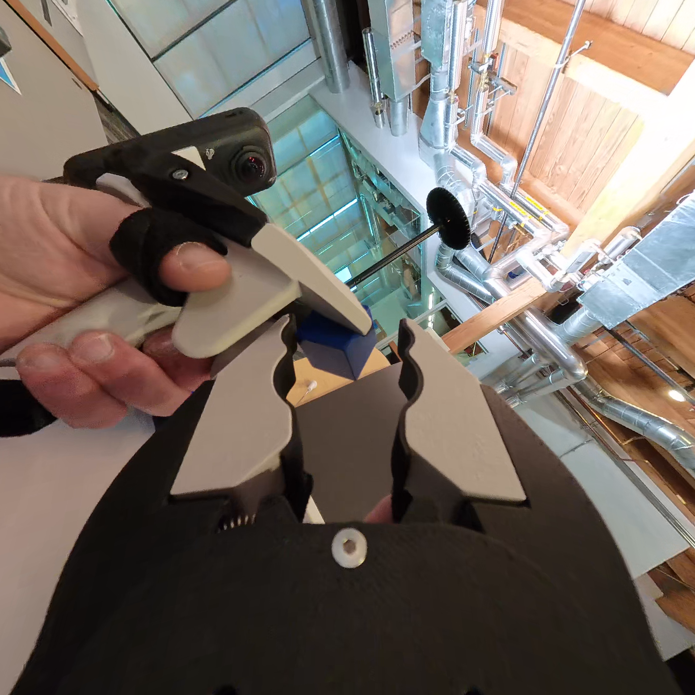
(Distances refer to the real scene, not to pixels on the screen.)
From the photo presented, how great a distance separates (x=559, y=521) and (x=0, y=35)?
49.04 inches

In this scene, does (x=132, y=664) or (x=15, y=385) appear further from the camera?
(x=15, y=385)

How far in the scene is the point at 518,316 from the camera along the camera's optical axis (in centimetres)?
283.2

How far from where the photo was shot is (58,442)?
286 millimetres

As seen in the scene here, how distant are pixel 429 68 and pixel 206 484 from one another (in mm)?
4523

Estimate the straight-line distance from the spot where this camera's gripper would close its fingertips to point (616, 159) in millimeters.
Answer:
3294

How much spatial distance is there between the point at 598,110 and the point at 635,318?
1648mm

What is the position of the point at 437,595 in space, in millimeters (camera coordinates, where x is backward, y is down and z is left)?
(-44, 38, -14)

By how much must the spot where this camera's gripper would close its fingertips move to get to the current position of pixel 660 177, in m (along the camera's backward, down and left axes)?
(-1.453, -0.919, -1.720)

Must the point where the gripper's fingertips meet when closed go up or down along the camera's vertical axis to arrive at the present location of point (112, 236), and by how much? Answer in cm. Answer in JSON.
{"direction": "up", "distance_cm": 2.7}

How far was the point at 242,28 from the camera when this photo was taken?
3.658 meters

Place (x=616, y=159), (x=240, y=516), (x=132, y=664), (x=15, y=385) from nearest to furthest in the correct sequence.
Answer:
(x=132, y=664) < (x=240, y=516) < (x=15, y=385) < (x=616, y=159)

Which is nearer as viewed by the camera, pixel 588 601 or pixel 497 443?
pixel 588 601

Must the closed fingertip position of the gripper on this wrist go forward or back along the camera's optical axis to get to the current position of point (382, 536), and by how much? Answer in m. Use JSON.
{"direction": "back", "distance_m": 0.101}

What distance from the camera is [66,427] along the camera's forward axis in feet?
0.987

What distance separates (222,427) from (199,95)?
5550mm

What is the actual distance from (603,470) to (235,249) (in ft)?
16.548

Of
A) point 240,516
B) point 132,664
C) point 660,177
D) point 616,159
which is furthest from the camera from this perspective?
point 616,159

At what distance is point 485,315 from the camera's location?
8.737 ft

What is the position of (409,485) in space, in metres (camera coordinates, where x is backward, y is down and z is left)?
(-0.075, 0.035, -0.016)

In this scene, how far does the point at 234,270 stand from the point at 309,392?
0.846ft

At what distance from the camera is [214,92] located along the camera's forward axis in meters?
4.018

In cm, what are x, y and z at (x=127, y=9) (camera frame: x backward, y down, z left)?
(-310.5, -359.8, 233.8)

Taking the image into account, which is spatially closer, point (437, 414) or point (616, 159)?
point (437, 414)

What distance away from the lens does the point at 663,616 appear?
479.2 centimetres

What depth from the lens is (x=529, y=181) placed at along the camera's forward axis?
303.4 cm

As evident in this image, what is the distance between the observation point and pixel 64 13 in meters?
1.318
